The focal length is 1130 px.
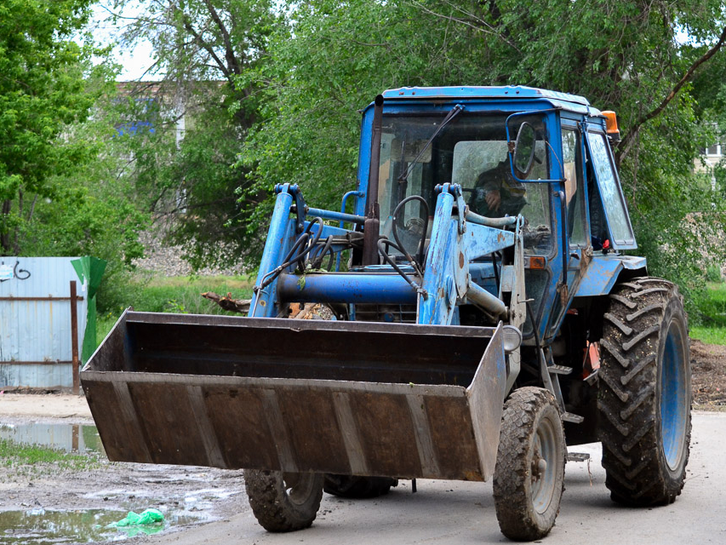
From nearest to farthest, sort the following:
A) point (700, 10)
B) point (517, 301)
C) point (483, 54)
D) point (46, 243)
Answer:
point (517, 301)
point (700, 10)
point (483, 54)
point (46, 243)

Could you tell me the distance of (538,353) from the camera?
25.7 feet

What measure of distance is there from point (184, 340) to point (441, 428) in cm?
192

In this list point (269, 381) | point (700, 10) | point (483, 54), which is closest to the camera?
point (269, 381)

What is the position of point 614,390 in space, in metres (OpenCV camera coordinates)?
(1.75, 0.82, 7.81)

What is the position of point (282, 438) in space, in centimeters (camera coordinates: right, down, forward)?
(-44, 90, 615)

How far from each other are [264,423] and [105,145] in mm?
31713

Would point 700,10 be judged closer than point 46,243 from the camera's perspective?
Yes

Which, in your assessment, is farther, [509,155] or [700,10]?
[700,10]

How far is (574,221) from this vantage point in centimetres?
832

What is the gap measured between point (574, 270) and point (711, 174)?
2663 centimetres

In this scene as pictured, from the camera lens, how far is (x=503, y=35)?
18211 mm

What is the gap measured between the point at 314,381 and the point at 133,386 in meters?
1.03

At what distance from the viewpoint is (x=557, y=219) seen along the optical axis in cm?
804

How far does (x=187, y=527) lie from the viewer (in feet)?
27.0

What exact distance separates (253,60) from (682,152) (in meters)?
18.3

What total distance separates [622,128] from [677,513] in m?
10.1

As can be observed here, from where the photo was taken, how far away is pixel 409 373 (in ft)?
21.7

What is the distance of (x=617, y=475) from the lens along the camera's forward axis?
8.10m

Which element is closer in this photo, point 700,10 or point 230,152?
point 700,10

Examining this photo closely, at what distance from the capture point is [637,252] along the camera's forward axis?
65.3 feet

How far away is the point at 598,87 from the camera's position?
1709 cm

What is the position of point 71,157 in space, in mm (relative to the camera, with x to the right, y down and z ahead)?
(-5864, -2303, 22910)
